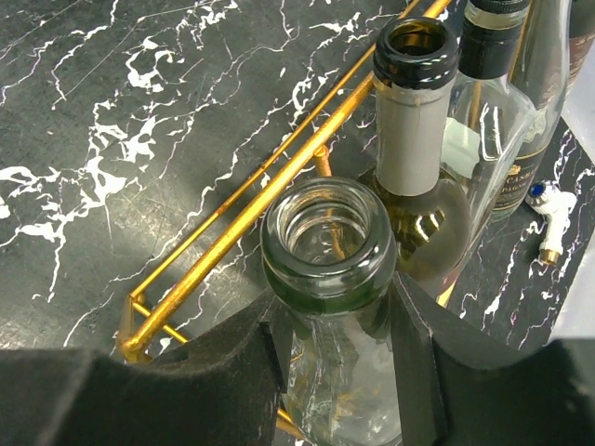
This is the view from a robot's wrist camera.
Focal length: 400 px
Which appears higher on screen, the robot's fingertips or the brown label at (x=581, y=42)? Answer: The brown label at (x=581, y=42)
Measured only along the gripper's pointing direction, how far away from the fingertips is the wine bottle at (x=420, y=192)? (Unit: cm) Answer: 4.7
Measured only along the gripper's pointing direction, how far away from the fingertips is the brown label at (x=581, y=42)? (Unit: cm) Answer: 24.3
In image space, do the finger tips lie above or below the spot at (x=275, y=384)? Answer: Above
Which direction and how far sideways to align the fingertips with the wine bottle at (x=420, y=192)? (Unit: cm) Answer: right 3.5
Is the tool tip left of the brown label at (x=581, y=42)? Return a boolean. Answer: True
